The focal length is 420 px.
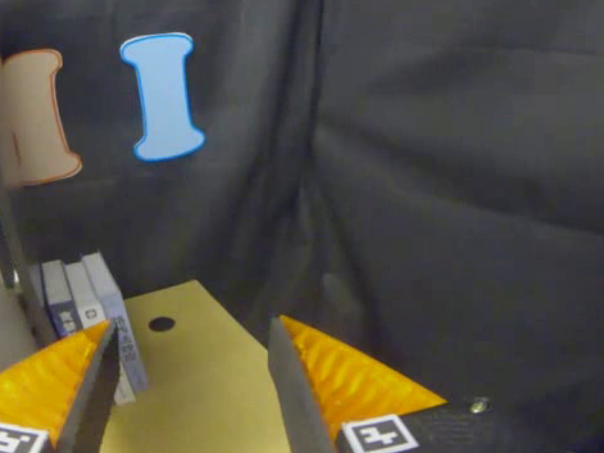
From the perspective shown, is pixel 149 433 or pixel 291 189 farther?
pixel 291 189

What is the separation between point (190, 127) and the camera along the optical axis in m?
0.794

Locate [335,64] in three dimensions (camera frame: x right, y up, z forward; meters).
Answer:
(0.090, 0.399, 0.853)

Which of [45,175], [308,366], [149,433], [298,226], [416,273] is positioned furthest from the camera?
[298,226]

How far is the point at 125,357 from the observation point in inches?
21.13

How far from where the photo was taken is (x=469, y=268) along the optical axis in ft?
2.421

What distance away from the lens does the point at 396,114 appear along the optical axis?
0.774 meters

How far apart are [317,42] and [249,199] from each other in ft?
1.452

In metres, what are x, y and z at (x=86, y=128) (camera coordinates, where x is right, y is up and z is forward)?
(-0.408, 0.206, 0.683)

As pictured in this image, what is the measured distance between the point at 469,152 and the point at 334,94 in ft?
1.169

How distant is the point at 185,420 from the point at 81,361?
51.7 cm

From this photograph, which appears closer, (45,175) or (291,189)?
(45,175)

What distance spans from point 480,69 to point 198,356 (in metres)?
0.735

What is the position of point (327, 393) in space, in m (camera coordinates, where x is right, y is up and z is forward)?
(0.010, -0.052, 0.106)

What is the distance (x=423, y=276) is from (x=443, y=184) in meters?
0.215

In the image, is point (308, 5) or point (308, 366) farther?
point (308, 5)

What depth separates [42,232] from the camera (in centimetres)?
70.2

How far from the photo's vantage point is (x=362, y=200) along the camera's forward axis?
901mm

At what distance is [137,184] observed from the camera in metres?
0.782

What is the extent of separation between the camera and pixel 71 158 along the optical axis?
68.0cm

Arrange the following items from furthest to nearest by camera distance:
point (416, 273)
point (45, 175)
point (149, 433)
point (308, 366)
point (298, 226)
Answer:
1. point (298, 226)
2. point (416, 273)
3. point (45, 175)
4. point (149, 433)
5. point (308, 366)

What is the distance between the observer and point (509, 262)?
675 millimetres
